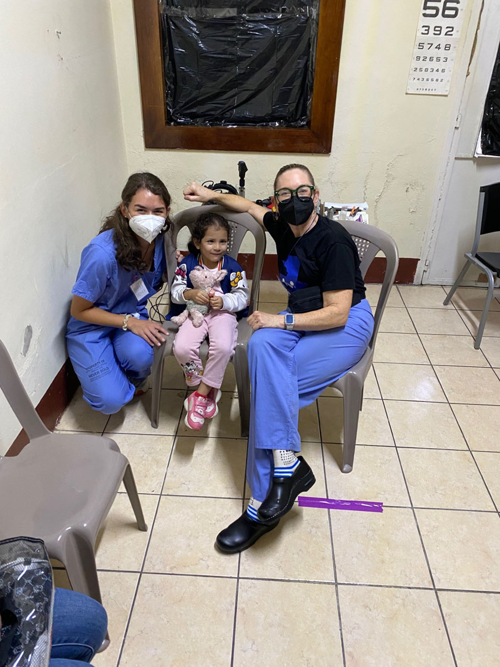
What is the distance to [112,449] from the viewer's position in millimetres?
1408

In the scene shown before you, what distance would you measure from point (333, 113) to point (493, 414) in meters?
2.00

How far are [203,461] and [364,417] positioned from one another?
2.62ft

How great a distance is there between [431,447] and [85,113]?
7.73ft

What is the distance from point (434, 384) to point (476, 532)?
0.88 metres

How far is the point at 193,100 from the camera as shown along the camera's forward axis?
9.34ft

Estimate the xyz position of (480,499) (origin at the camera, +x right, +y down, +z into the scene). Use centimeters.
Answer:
(90, 65, 177)

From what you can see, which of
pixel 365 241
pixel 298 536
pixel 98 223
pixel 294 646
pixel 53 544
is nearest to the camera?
pixel 53 544

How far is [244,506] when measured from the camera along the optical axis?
5.66ft

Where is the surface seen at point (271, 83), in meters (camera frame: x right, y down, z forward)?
(0.13, -1.53, 2.78)

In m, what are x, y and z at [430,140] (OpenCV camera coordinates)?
(1.17, -1.25, 2.94)

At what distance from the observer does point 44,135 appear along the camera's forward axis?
189 centimetres

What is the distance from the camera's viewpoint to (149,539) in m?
1.60

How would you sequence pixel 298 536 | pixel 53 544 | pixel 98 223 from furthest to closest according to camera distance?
1. pixel 98 223
2. pixel 298 536
3. pixel 53 544

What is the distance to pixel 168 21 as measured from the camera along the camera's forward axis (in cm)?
265

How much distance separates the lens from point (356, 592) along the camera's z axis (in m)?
1.46

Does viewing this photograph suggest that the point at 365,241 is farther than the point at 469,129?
No

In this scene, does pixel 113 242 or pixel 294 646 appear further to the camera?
pixel 113 242

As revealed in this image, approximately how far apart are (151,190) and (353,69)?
68.8 inches

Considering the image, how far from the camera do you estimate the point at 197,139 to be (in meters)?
2.95

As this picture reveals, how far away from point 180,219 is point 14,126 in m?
0.76

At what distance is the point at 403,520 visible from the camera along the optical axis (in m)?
1.69

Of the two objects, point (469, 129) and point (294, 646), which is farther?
point (469, 129)
